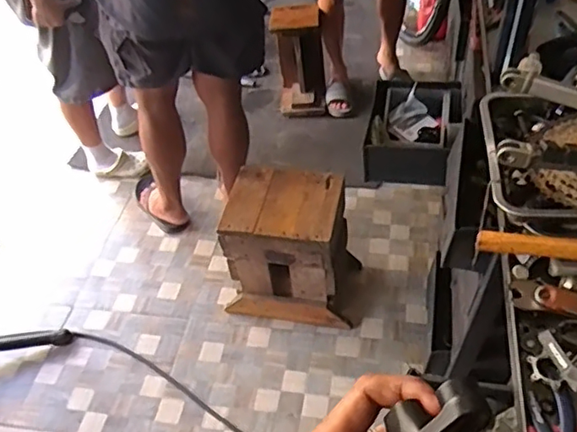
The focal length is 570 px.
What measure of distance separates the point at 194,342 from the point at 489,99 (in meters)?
1.18

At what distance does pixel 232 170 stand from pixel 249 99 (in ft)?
2.51

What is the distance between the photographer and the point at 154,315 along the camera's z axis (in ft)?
5.93

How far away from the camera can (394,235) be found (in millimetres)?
1956

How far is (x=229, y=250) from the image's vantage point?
1.56 m

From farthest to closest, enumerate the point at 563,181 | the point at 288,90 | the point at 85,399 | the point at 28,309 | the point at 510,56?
the point at 288,90
the point at 28,309
the point at 85,399
the point at 510,56
the point at 563,181

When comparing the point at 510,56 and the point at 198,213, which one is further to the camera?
the point at 198,213

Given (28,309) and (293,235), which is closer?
(293,235)

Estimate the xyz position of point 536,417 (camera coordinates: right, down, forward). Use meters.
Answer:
(0.275, 0.223, 0.627)

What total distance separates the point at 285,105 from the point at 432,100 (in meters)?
0.96

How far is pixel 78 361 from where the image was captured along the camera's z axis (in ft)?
5.63

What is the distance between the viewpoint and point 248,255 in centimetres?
158.3

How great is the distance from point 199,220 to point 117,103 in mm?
613

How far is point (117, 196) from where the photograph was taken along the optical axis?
86.61 inches

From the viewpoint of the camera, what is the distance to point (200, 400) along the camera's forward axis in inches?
63.00

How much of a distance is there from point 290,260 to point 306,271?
6.3cm

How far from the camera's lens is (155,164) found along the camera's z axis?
1.91 meters

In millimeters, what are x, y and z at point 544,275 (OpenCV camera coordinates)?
(340, 79, 754)

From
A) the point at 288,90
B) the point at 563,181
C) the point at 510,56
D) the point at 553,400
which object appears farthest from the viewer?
the point at 288,90

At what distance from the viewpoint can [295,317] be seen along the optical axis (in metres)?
1.74

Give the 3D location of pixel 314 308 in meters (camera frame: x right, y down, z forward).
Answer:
(0.079, 0.277, 1.717)

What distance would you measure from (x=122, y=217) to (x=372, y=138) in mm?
1056
